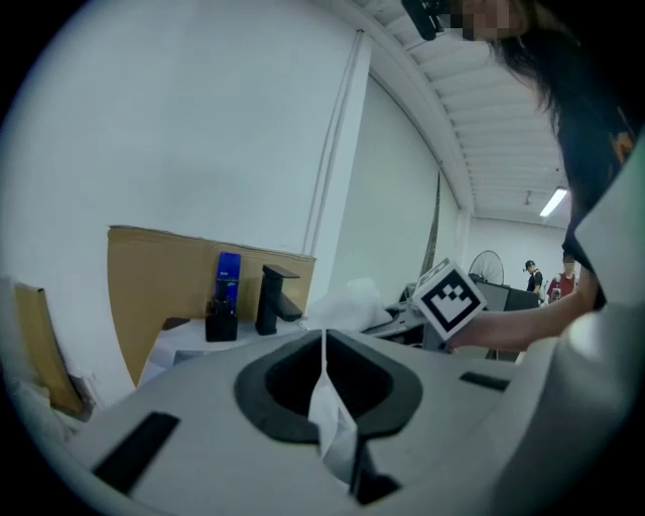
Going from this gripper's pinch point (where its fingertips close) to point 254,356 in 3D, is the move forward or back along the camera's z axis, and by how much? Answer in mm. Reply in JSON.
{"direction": "back", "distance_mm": 45}

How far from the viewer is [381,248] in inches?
42.50

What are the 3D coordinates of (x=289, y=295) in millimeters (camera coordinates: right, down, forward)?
(-106, 126, 461)

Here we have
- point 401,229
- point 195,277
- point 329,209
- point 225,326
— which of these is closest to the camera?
point 225,326

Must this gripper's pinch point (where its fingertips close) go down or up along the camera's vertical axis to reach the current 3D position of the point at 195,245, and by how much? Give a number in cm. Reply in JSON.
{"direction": "up", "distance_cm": 7.9}

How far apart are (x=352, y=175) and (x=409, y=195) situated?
0.77 meters

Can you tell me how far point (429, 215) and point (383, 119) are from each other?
1.23 meters

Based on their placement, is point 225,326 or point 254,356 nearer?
point 254,356

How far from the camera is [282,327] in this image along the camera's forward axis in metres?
0.40

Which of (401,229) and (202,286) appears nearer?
(202,286)

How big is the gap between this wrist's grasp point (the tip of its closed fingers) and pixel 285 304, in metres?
0.20

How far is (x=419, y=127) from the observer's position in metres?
1.20

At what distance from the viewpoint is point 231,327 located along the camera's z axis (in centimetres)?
27.3

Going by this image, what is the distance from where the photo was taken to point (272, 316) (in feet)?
1.13

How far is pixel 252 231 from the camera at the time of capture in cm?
40.3

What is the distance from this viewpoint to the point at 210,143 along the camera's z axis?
0.29 metres

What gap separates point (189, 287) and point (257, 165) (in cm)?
37.6

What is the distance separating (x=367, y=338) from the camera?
0.288ft

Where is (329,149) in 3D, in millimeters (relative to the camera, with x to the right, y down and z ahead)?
(21, -394, 494)

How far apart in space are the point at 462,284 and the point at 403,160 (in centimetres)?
142.0

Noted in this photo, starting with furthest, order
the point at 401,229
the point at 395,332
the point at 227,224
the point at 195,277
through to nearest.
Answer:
1. the point at 401,229
2. the point at 227,224
3. the point at 195,277
4. the point at 395,332

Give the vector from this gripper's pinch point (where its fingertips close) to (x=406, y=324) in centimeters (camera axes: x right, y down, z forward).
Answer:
(9.4, 3.0, 5.3)

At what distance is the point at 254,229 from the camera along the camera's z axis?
405 mm

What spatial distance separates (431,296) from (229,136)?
0.56 meters

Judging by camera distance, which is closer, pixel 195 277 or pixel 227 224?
pixel 195 277

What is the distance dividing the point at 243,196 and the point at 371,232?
2.643 ft

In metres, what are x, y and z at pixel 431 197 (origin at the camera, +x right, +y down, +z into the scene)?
(1.343, -0.731, 1.579)
